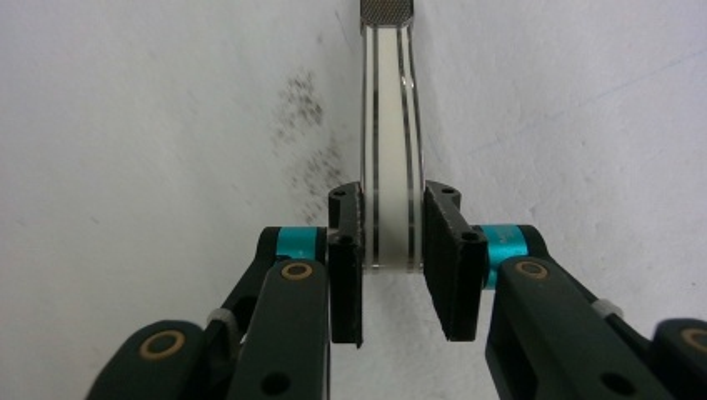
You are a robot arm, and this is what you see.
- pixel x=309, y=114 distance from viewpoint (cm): 13.1
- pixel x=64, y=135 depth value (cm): 13.9
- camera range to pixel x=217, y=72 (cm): 13.4
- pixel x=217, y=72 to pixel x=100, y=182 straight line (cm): 6.2
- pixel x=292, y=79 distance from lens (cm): 13.2
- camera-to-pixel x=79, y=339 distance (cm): 13.9
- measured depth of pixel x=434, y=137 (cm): 12.8
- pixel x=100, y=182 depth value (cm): 13.8
